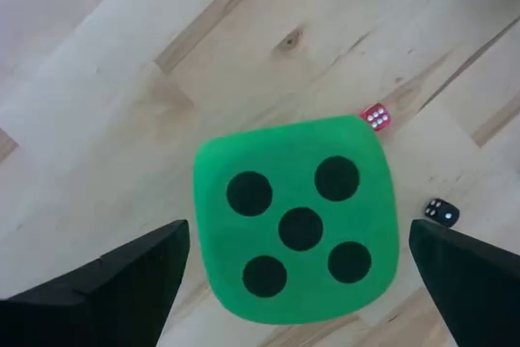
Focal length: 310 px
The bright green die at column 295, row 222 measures 74 millimetres across.
